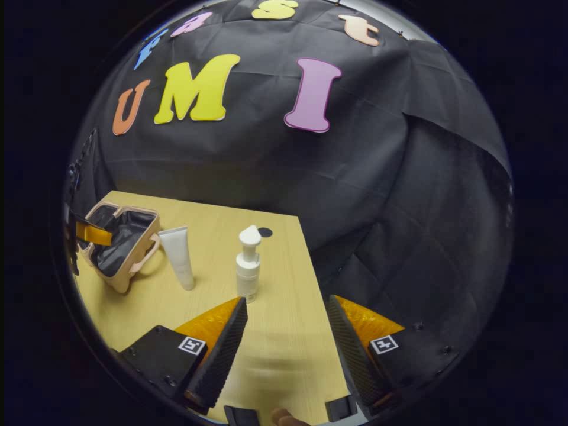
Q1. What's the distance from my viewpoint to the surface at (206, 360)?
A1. The depth is 5.6 centimetres.

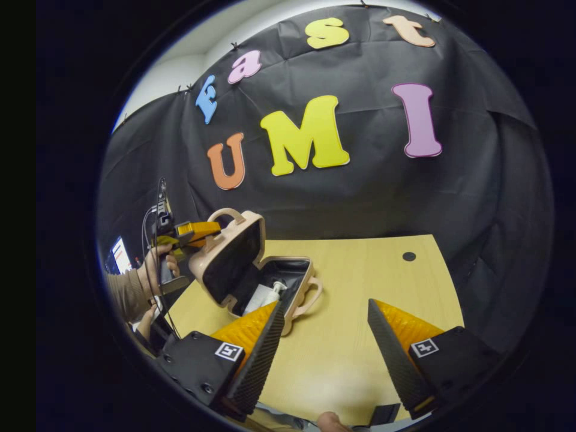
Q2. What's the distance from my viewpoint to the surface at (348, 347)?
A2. The depth is 36.1 centimetres.

